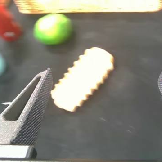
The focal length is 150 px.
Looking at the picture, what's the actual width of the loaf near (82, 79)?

Approximately 2.8 inches

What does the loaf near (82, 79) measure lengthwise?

Approximately 6.1 inches

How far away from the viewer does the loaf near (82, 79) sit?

Approximately 11.6 inches

